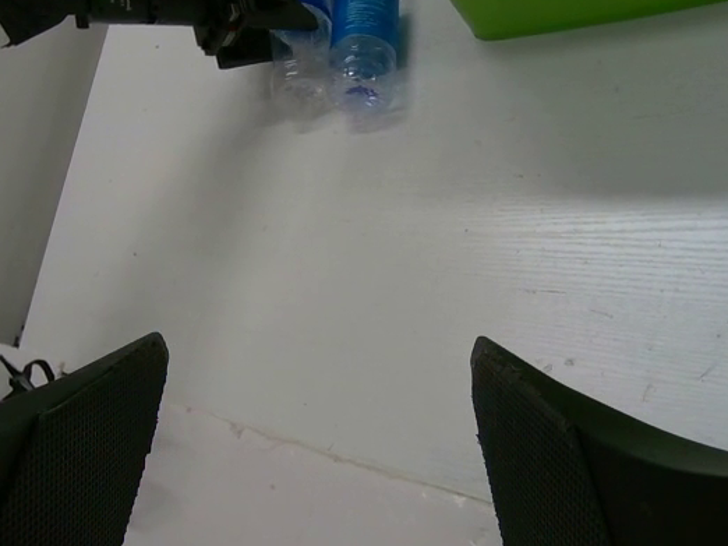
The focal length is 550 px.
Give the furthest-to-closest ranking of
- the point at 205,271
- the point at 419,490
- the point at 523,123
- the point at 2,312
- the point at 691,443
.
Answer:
the point at 2,312
the point at 205,271
the point at 523,123
the point at 419,490
the point at 691,443

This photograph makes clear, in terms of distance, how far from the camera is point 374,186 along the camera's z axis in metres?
0.510

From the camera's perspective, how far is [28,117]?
2.816 feet

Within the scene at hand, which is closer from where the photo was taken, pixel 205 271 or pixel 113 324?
pixel 205 271

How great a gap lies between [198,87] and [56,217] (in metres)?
0.327

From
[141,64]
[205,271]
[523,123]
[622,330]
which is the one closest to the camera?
[622,330]

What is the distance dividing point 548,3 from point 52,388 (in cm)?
44.1

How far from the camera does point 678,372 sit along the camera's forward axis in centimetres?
34.6

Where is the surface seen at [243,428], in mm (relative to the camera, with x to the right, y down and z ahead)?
(-116, 149, 515)

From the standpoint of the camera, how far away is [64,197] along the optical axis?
82.5 cm

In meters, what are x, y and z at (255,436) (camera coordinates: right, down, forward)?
(-0.102, 0.153, 0.504)

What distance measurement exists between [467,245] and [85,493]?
0.377 metres

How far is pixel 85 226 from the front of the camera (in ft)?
2.513

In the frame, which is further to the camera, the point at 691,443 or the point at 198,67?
the point at 198,67

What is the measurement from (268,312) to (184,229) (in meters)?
0.181

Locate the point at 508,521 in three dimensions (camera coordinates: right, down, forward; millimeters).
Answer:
(31, 53, 115)

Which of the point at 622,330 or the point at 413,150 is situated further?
the point at 413,150

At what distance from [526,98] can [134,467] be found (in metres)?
0.420

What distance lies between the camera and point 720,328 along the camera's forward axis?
1.118 ft

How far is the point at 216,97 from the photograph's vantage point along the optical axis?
0.676 metres

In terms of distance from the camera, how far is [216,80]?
0.684 meters

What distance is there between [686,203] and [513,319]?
136mm

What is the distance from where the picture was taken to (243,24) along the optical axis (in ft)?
1.630
